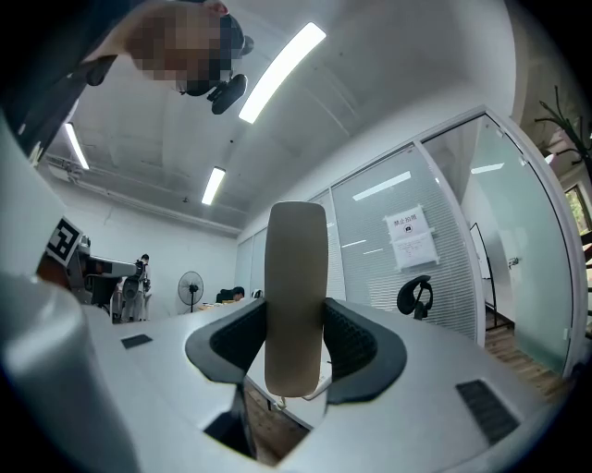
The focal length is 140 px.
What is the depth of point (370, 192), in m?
1.28
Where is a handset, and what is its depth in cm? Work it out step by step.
Pixel: (296, 296)
Edges: (265, 299), (324, 299)
Apparent size = 324 - 265 = 59 px
Real size ≈ 4.2 cm
Depth = focal length * real size / apparent size = 140 * 4.2 / 59 = 10.0 cm
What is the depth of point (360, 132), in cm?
147.5
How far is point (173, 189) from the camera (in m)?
3.12
